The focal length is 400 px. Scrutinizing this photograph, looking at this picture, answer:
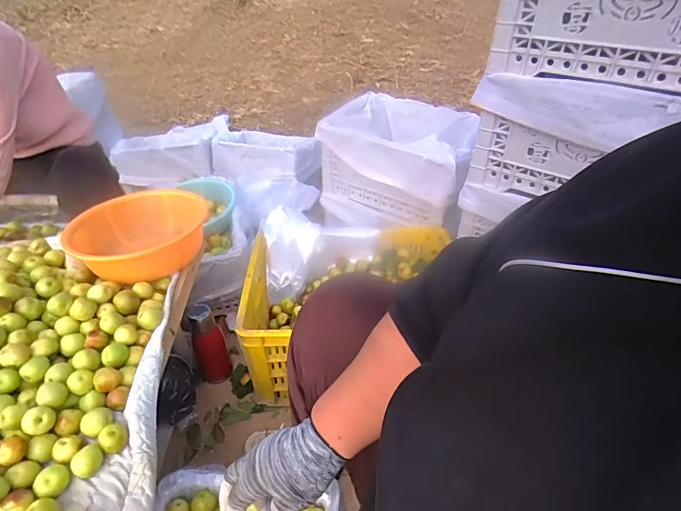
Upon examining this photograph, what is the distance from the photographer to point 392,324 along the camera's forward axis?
0.419 m

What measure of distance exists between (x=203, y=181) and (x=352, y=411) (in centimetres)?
112.7

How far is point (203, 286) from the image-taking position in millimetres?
1115

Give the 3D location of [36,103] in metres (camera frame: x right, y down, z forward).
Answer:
(-0.847, -0.423, 1.128)

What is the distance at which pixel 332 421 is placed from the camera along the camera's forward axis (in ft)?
1.393

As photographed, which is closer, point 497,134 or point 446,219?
point 497,134

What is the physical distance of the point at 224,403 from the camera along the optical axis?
1016mm

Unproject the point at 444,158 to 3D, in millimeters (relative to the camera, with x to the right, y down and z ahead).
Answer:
(258, -241, 1006)

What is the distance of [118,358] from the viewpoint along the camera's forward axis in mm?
636

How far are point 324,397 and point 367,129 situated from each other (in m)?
1.029

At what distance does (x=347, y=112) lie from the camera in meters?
1.245

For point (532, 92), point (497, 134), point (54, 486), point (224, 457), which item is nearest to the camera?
point (54, 486)

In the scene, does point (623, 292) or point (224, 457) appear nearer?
point (623, 292)

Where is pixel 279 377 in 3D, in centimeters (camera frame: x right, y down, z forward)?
(-14.3, 28.8, 95.5)

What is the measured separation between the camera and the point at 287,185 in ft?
5.126

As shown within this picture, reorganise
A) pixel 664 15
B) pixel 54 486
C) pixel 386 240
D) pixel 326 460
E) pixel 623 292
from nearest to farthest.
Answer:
pixel 623 292 < pixel 326 460 < pixel 54 486 < pixel 664 15 < pixel 386 240

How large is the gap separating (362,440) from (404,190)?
820 millimetres

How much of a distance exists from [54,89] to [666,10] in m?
1.433

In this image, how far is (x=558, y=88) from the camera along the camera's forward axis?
0.694 metres

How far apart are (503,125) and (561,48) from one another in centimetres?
16.1

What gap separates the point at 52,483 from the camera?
0.503 meters

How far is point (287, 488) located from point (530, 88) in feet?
2.413

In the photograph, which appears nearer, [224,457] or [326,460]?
[326,460]
